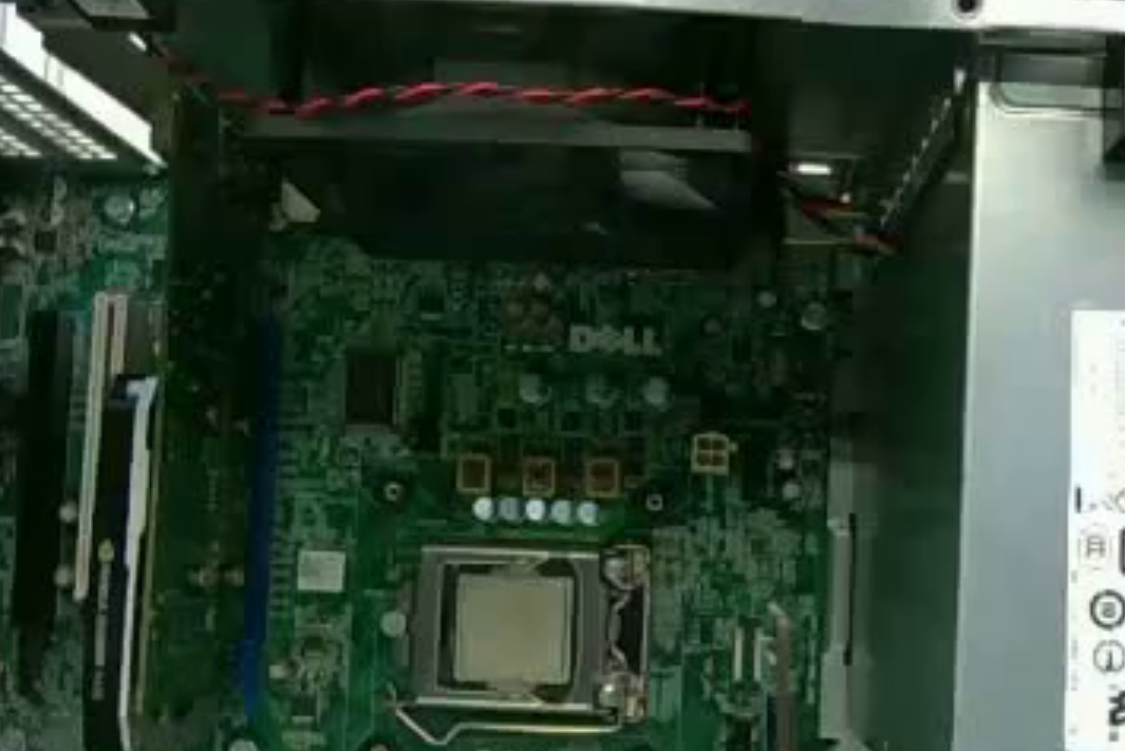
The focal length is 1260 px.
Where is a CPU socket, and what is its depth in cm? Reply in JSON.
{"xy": [527, 629], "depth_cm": 35.3}
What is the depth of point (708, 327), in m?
0.359
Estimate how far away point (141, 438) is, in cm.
29.0
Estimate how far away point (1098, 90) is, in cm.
22.3
